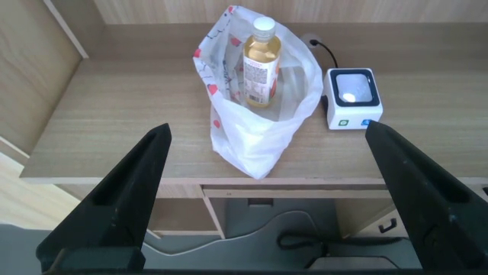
1. With axes x right, y down, z forward, give the vector in inches that goes from the camera to the bottle.
(1.2, -6.5, 16.5)
2. where is the white label relative to the camera? answer as x, y, z in inches, using x right, y down, z forward.
(1.1, -5.0, 17.9)
